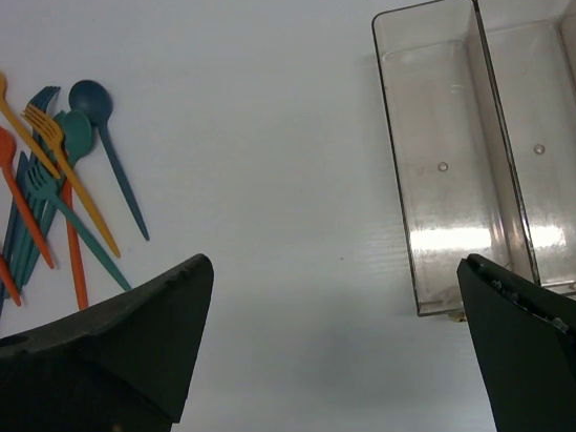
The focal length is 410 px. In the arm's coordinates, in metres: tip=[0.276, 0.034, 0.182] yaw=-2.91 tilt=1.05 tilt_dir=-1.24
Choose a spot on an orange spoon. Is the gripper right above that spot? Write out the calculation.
Orange spoon: pixel (7, 147)
Where the gripper would land: (383, 274)
Gap right in the image ≈ -0.376 m
Gap up in the image ≈ 0.132 m
Image right, in the arm's axes = (cos(yaw), sin(yaw)) = (cos(-2.91), sin(-2.91)) = (-0.973, -0.230)
Image up, in the arm's axes = (-sin(yaw), cos(yaw)) = (0.230, -0.973)
Move = gap right * image right + gap up * image up = -0.376 * (-0.973, -0.230) + 0.132 * (0.230, -0.973) = (0.396, -0.042) m
Target = tip + move = (0.276, 0.034) + (0.396, -0.042) = (0.672, -0.008) m
Length of the move = sqrt(0.396^2 + (-0.042)^2) = 0.398 m
Lined up (within 0.02 m)? 0.398 >= 0.02, so no
